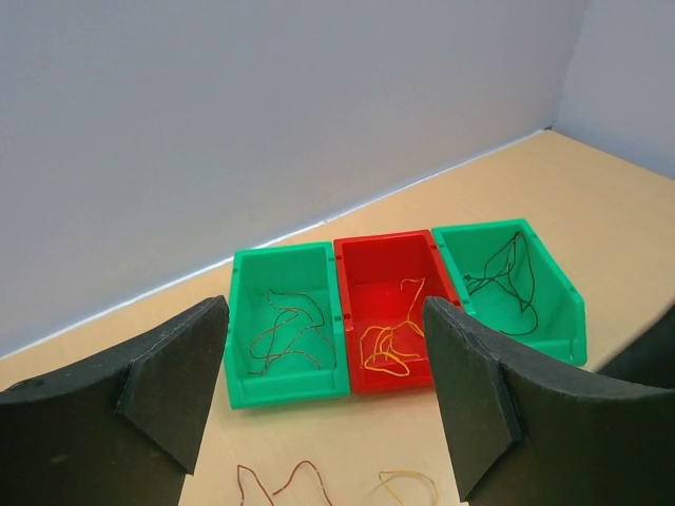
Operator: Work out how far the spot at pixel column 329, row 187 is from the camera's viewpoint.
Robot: 0.647 metres
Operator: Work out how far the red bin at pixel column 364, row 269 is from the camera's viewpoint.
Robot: 0.528 metres
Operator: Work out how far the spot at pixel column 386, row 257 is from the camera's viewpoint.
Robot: 0.519 metres
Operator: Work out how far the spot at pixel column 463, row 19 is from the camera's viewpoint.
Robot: 0.599 metres
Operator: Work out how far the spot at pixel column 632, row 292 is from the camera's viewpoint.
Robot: 0.513 metres
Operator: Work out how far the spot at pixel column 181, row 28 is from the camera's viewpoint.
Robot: 0.423 metres
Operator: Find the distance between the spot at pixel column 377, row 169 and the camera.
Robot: 0.678 metres
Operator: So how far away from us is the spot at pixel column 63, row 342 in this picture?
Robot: 0.521 metres
